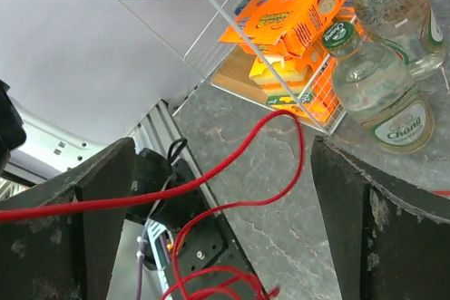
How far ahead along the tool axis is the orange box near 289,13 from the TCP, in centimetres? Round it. 23 cm ahead.
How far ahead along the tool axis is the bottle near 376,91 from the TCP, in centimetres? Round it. 12 cm ahead.
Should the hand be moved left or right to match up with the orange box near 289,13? Right, that's it.
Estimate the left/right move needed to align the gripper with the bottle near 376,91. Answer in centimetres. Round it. About 13 cm right.
